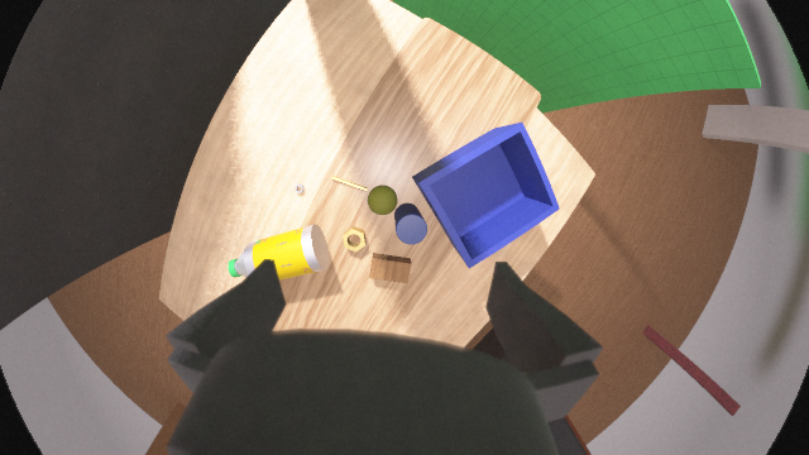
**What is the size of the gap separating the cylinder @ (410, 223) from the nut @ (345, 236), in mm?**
50

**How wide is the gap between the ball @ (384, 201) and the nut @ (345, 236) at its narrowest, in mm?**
37

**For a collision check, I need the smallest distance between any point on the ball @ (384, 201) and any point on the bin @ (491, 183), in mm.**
32

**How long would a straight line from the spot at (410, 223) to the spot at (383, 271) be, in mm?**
112

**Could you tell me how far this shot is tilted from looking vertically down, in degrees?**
16

